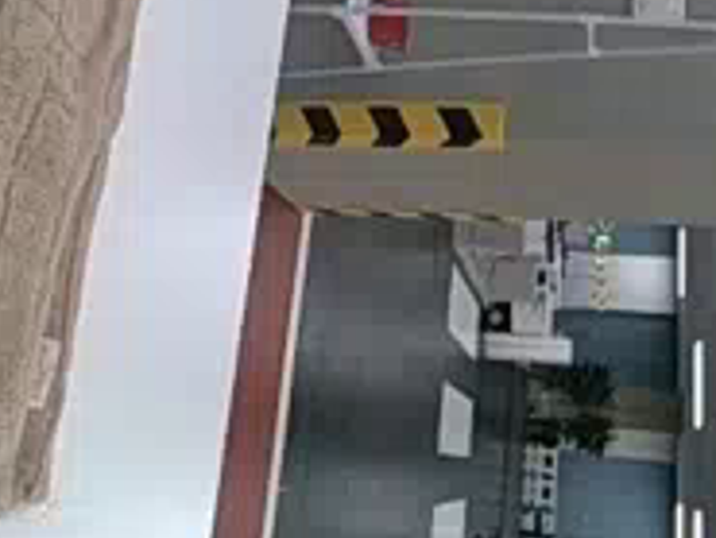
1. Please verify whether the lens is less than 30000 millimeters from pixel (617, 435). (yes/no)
yes
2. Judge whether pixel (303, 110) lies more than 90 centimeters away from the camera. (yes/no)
yes
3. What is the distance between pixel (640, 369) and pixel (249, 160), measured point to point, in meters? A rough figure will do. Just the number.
13.59
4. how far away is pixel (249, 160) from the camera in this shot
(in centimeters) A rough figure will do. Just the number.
52
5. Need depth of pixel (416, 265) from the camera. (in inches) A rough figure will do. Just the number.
211
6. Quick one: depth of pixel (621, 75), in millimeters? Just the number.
2074
